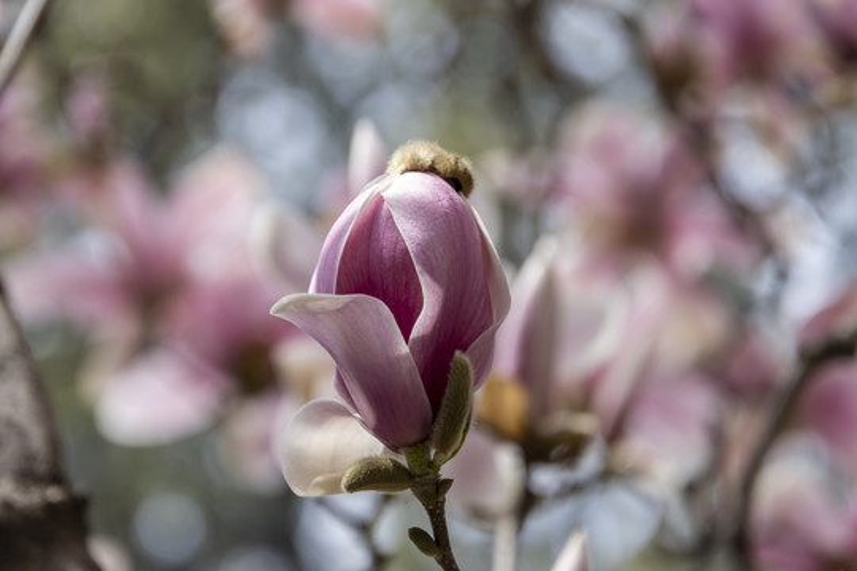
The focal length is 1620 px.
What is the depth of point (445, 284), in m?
0.379
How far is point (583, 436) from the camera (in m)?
0.581
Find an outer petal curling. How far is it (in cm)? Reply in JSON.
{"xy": [367, 360], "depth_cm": 38.1}
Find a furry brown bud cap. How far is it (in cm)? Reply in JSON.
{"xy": [434, 164], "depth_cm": 39.0}
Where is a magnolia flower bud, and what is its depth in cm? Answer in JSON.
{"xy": [399, 311], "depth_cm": 39.1}
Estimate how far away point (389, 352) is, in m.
0.380
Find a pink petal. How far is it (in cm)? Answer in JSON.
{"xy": [443, 273], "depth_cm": 37.9}
